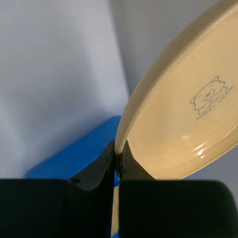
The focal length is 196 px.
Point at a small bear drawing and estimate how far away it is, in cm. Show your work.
Pixel: (210, 95)
Endpoints: (194, 108), (223, 81)
Apparent span = √((223 - 194)² + (108 - 81)²) = 40 px
Physical span ≈ 3.2 cm
Depth = focal length · physical span / apparent span = 196 · 3.2 / 40 = 15.7 cm
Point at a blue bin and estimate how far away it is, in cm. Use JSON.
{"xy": [79, 156], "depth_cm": 42.3}
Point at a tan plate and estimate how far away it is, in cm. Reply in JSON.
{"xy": [216, 59], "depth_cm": 13.8}
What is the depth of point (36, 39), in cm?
38.2
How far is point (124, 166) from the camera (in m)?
0.093
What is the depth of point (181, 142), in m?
0.206
